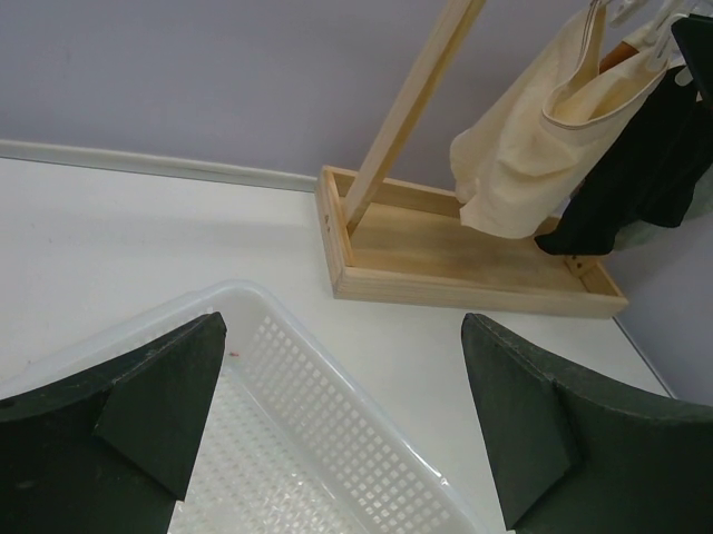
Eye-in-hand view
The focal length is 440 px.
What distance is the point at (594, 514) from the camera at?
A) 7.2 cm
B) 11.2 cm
A) 7.2 cm
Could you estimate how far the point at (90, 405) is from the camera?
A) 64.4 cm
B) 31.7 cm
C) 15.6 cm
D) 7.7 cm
D) 7.7 cm
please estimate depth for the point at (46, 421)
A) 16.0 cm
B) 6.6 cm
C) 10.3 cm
B) 6.6 cm
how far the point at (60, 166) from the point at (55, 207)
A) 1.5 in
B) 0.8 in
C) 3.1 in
C) 3.1 in
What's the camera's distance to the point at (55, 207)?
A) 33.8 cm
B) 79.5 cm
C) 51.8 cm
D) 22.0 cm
C) 51.8 cm
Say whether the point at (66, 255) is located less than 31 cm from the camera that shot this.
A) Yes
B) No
B) No
